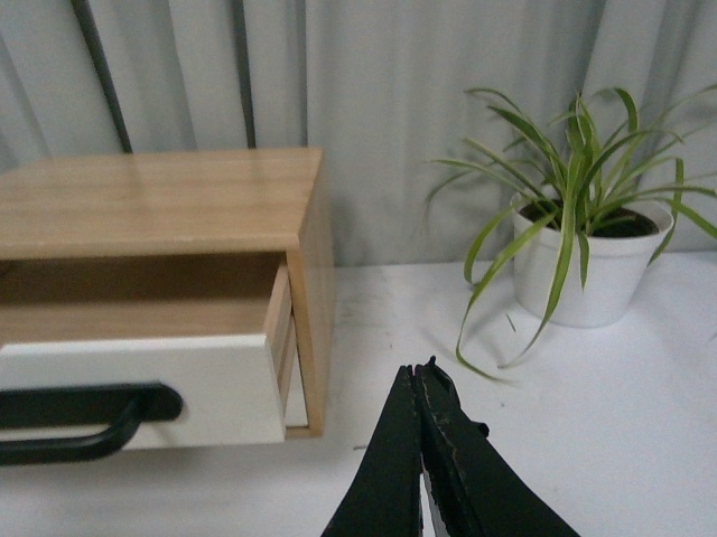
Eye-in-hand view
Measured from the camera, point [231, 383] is 25 cm away.
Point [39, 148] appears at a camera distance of 59 cm.
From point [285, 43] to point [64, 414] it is 46 cm.
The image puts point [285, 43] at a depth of 53 cm.
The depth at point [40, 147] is 59 cm.
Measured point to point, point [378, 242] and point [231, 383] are 48 cm apart.
